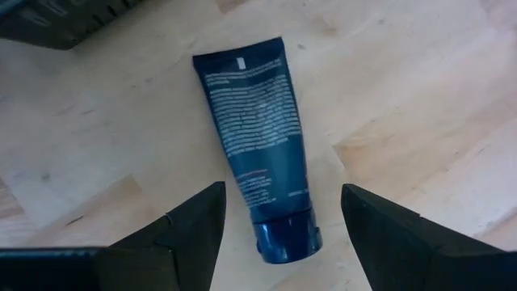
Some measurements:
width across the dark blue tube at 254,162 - 3.5 centimeters.
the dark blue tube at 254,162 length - 10.1 centimeters.
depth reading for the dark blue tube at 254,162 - 11.4 centimeters.
